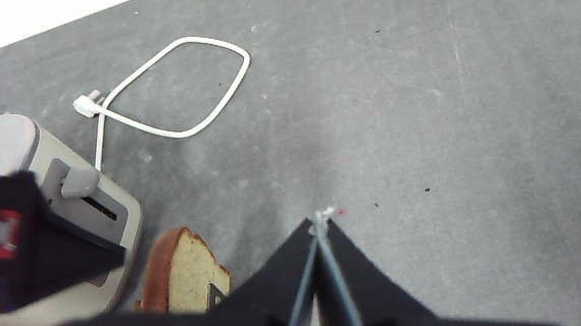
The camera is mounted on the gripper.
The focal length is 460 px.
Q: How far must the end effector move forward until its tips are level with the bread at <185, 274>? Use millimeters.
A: ~159 millimeters.
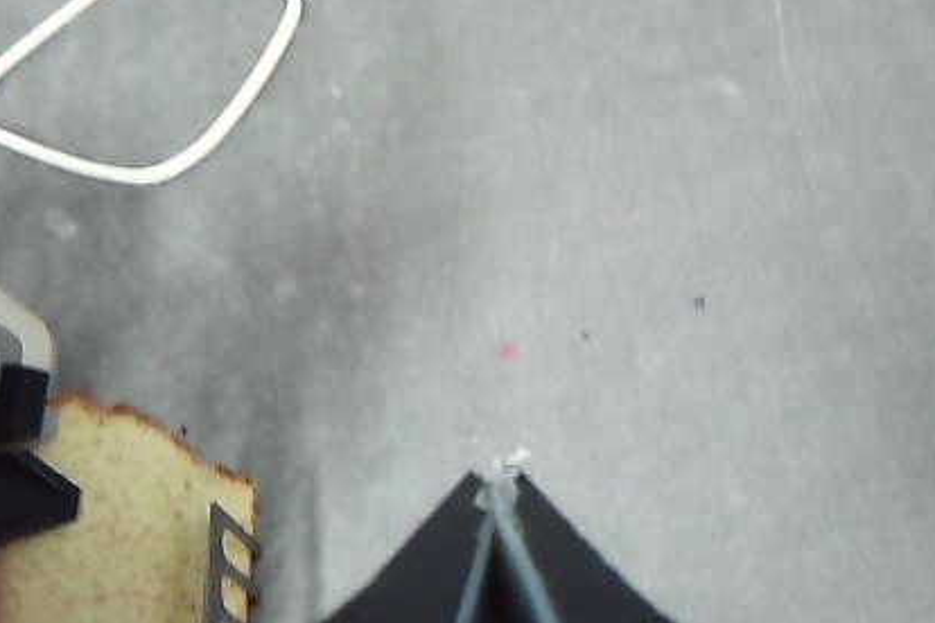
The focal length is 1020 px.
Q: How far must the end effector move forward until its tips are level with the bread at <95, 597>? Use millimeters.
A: ~165 millimeters.
